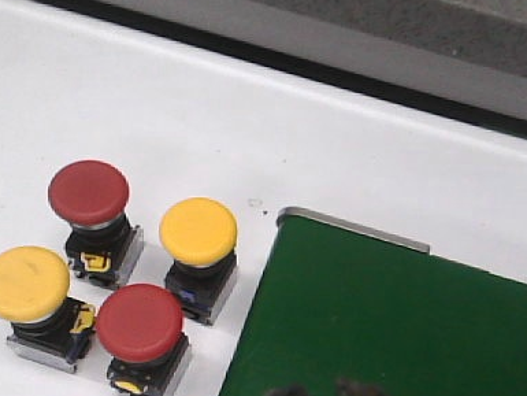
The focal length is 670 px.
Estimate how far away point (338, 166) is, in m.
0.449
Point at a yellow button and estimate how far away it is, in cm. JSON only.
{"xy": [25, 282], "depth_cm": 30.2}
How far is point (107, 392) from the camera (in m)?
0.358
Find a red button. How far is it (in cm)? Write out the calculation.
Position in the image: (141, 317)
Edges: (96, 323), (181, 323)
Span in pixels = 181 - 96 = 85 px
True span ≈ 3.7 cm
Distance from the camera = focal length * true span / span in pixels = 670 * 3.7 / 85 = 29.2 cm
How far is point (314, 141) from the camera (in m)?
0.457
